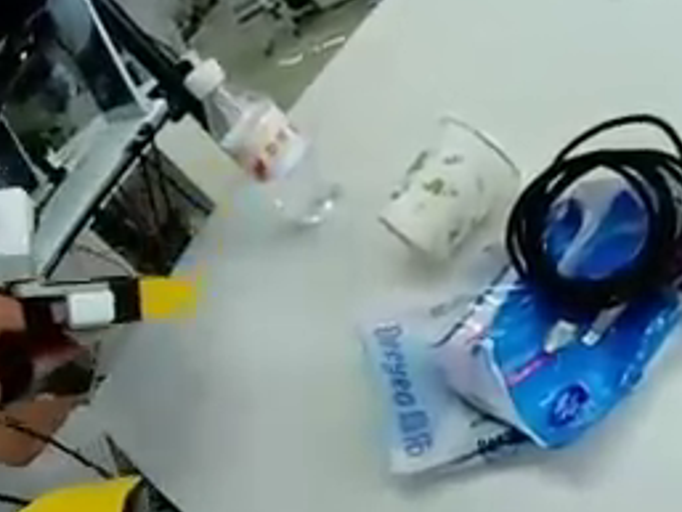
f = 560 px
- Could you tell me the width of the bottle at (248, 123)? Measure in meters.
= 0.06
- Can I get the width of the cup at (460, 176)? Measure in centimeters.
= 6
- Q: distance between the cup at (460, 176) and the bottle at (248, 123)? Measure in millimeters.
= 199
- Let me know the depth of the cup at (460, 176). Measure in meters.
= 0.35
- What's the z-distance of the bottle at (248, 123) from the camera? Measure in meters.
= 0.44
